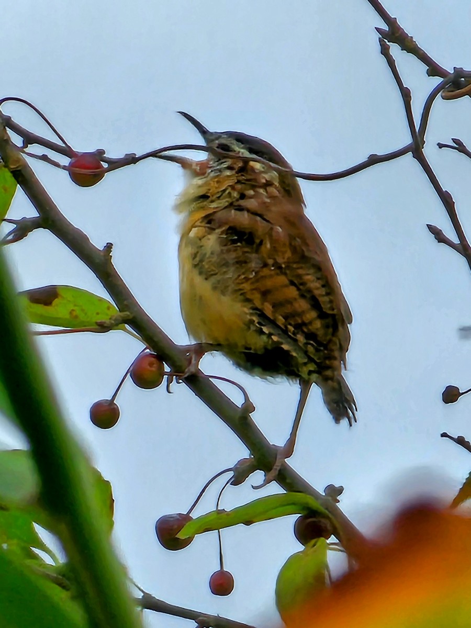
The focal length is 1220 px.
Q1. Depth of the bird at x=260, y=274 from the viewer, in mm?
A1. 372 millimetres

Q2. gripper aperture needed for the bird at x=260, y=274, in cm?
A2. 4.8 centimetres

